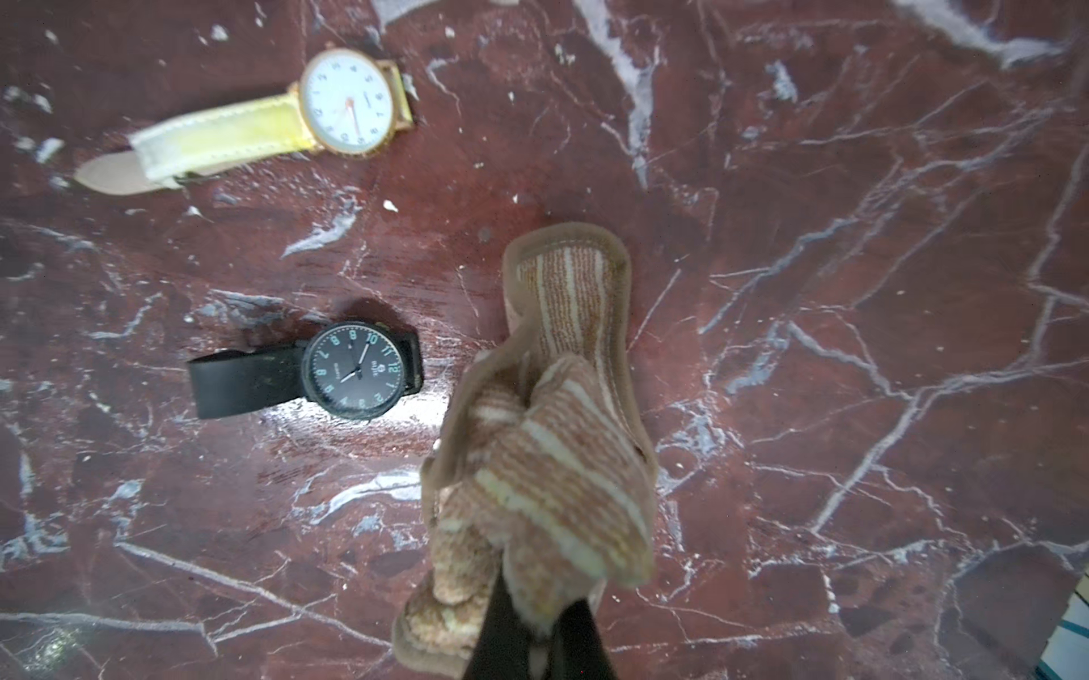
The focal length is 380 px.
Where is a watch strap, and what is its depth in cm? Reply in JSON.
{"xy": [240, 381], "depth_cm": 14.2}
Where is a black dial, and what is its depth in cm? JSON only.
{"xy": [353, 362], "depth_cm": 15.7}
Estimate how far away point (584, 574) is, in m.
0.068
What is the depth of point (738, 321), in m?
0.167
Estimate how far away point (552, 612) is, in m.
0.067
